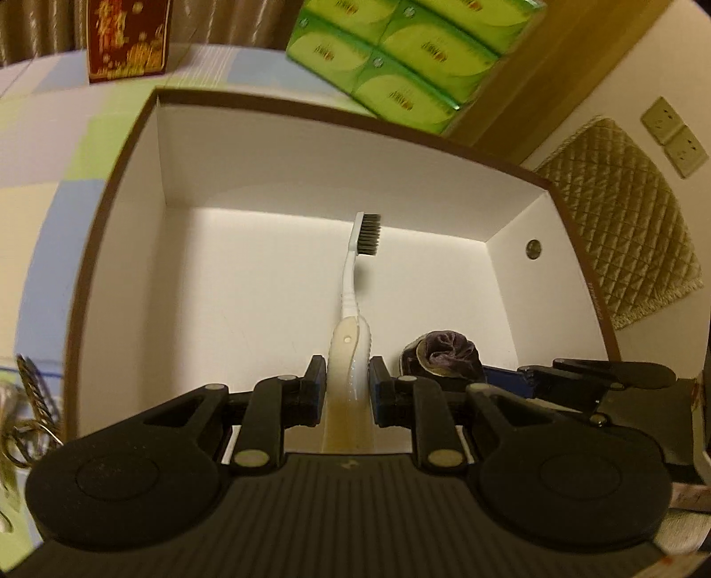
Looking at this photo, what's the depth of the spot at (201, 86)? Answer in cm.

31.6 centimeters

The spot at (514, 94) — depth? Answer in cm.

54.5 centimeters

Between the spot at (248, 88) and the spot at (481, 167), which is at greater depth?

the spot at (248, 88)

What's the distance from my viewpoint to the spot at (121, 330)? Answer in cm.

14.0 centimeters

